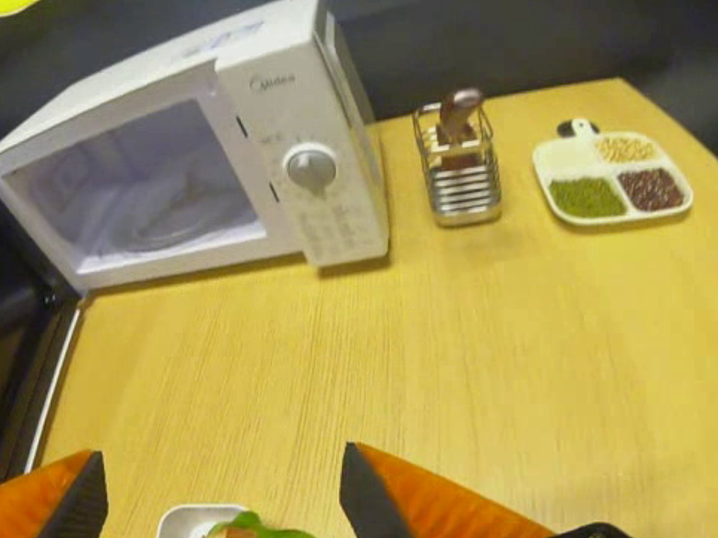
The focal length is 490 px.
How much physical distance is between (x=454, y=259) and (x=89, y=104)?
0.38 metres

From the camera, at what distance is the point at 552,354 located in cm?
33.8

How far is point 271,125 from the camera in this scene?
0.35 meters

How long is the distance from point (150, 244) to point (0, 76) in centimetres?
53.7

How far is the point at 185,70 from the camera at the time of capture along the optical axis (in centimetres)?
33.7

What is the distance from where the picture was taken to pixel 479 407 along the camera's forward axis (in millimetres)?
324

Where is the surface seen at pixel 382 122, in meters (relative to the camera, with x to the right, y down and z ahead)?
(0.045, -0.250, 0.700)

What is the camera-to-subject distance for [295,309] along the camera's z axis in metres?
0.45

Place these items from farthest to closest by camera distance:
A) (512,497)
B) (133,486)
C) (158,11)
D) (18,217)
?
1. (158,11)
2. (18,217)
3. (133,486)
4. (512,497)

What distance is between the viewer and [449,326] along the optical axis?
1.270 feet

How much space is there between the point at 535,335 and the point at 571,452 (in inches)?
4.34

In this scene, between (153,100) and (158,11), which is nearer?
(153,100)

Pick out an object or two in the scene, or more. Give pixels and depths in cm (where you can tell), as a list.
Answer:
- microwave (219, 146)
- metal utensil holder (457, 162): 42.8 cm

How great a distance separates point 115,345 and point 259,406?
21.5cm

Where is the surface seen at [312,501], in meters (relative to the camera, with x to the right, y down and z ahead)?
(-0.022, 0.184, 0.299)

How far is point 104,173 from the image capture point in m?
0.48

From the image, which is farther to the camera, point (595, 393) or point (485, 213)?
point (485, 213)

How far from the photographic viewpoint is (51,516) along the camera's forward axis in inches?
3.28
